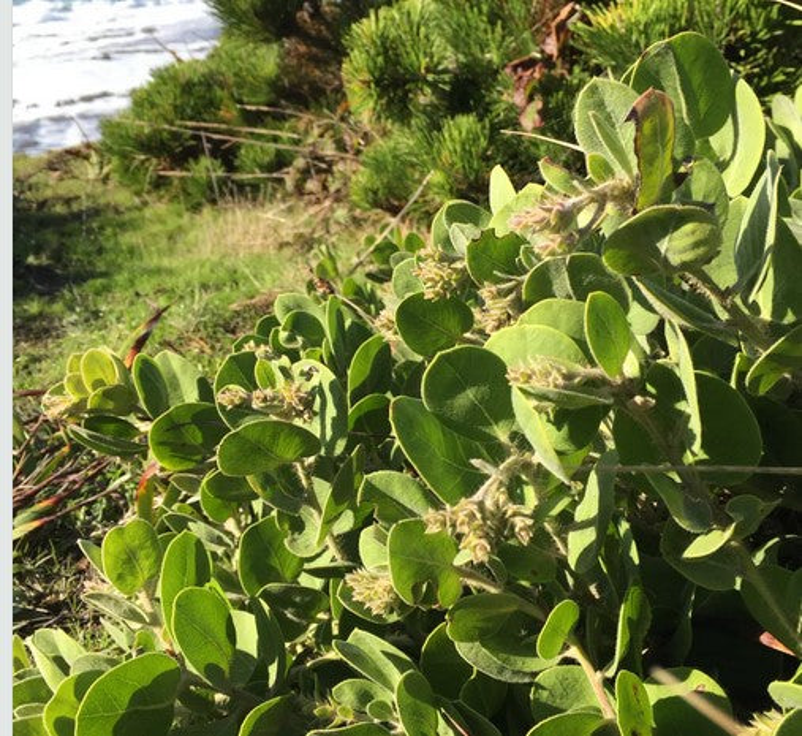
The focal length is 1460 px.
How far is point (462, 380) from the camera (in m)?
0.540
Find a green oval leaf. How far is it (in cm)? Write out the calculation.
Pixel: (663, 241)
Edge pixels: (605, 254), (718, 228)
Size in pixels = sqrt((718 - 605)**2 + (254 - 228)**2) = 116 px
True size ~ 3.9 cm
Depth = focal length * true size / size in pixels = 1460 * 3.9 / 116 = 49.1 cm
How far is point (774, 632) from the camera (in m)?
0.536
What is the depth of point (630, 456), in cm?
55.1
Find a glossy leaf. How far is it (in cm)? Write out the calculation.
Pixel: (652, 144)
Edge pixels: (650, 204), (654, 89)
Size in pixels = sqrt((654 - 650)**2 + (204 - 89)**2) = 115 px
True size ~ 3.8 cm
Depth = focal length * true size / size in pixels = 1460 * 3.8 / 115 = 48.2 cm
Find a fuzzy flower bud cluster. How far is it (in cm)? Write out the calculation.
Pixel: (571, 216)
Edge pixels: (519, 231), (631, 187)
Size in pixels = sqrt((631 - 519)**2 + (231 - 187)**2) = 120 px
True size ~ 4.1 cm
Depth = focal length * true size / size in pixels = 1460 * 4.1 / 120 = 49.9 cm
